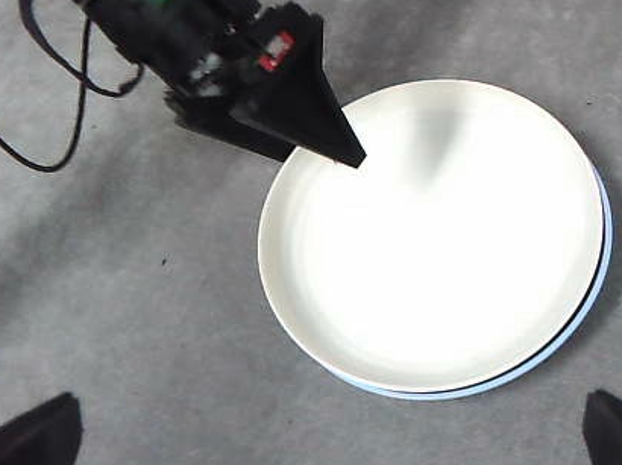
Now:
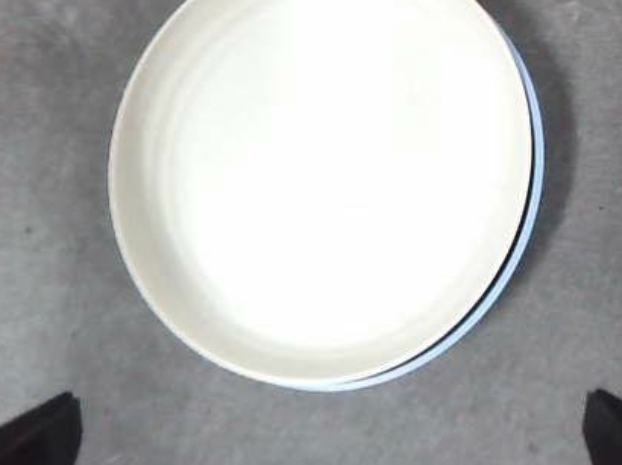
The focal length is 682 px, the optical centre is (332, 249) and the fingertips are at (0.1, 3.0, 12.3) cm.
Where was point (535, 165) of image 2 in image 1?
[602, 256]
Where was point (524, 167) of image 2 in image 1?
[592, 258]
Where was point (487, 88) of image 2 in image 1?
[570, 200]
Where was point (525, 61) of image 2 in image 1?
[604, 184]
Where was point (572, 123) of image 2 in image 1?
out of view
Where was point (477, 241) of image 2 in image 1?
[545, 306]
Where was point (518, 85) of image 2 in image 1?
[596, 200]
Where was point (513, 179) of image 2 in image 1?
[581, 266]
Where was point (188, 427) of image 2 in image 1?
[269, 433]
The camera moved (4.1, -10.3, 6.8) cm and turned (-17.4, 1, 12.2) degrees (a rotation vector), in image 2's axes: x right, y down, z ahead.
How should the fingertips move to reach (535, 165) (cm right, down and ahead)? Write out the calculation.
Match in image 1: (602, 256)
Lens distortion: small
With the camera's turn undone = (602, 256) rotated by (17.4, -1, -12.2) degrees = (576, -15)
Shift in y = -15 - 165 = -180 px
Pixels from centre = -15 - 249 = -264 px
Depth = (focal length * move down - pixels from centre * move ahead) / shift = (682 * (-10.3) - (-264) * 6.8) / (-180) = (-7024.6 - (-1795.2)) / (-180) = -5229.4 / (-180) = 29.1 cm
Right of the camera = (x - centre x) * depth / focal length = (535 - 332) * 29.1 / 682 = 8.7 cm
Down from the camera = (y - centre y) * depth / focal length = (165 - 249) * 29.1 / 682 = -3.6 cm
From the fingertips = (right, down, depth) - fingertips = (8.7, -3.6, 29.1) - (0.1, 3.0, 12.3) = (8.6, -6.6, 16.8) cm
Between the fingers? no
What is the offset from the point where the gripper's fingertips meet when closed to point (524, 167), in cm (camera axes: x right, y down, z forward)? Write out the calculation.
Match in image 1: (592, 258)
Lens distortion: small
With the camera's turn undone = (592, 258) rotated by (17.4, -1, -12.2) degrees = (566, -11)
Shift in y = -11 - 167 = -178 px
Pixels from centre = -11 - 249 = -260 px
Depth = (focal length * move down - pixels from centre * move ahead) / shift = (682 * (-10.3) - (-260) * 6.8) / (-178) = (-7024.6 - (-1768)) / (-178) = -5256.6 / (-178) = 29.5 cm
Right of the camera = (x - centre x) * depth / focal length = (524 - 332) * 29.5 / 682 = 8.3 cm
Down from the camera = (y - centre y) * depth / focal length = (167 - 249) * 29.5 / 682 = -3.5 cm
From the fingertips = (right, down, depth) - fingertips = (8.3, -3.5, 29.5) - (0.1, 3.0, 12.3) = (8.2, -6.5, 17.2) cm
Between the fingers? no
